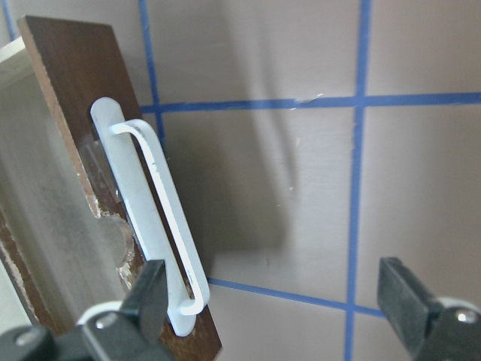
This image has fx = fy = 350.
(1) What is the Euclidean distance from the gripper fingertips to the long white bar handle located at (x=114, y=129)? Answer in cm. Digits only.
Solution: 16.2
